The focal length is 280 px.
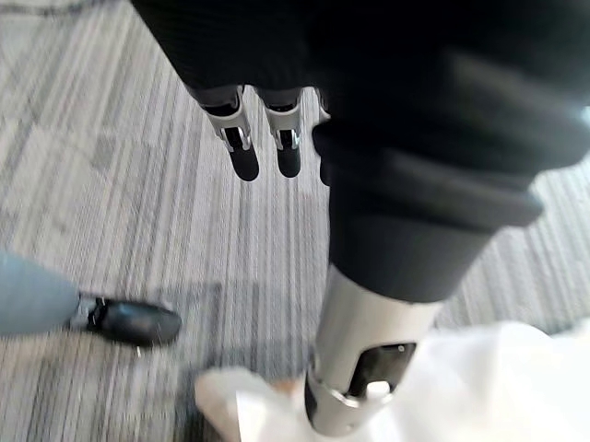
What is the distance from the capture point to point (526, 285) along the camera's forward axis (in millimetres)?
661

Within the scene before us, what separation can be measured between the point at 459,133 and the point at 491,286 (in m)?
0.715

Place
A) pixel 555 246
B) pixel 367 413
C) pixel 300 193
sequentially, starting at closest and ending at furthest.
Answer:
pixel 367 413 < pixel 300 193 < pixel 555 246

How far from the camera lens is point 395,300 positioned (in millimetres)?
60

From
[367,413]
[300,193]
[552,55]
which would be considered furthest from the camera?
[300,193]

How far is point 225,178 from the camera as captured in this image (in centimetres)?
51.8

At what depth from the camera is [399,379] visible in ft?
0.309

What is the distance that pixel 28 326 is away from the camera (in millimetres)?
265

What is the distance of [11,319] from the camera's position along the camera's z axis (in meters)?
0.239

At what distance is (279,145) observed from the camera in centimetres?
18.1

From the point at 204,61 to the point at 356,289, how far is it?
0.061 metres

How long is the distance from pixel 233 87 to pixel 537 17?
0.262 ft

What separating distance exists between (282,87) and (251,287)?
42.6cm

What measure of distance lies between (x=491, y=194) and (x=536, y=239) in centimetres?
90.2

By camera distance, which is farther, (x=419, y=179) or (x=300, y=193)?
(x=300, y=193)

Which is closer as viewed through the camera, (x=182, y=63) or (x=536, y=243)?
(x=182, y=63)

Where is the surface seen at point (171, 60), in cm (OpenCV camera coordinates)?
(-3.2, -4.1, 6.7)

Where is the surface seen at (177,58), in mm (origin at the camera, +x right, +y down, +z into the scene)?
(-29, -40, 64)

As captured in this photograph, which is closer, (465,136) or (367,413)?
(465,136)

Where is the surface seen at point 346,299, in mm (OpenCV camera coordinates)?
(10, 17, 65)

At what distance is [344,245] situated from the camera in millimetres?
59

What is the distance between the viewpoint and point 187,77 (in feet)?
0.235

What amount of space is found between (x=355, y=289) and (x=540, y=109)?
0.044m
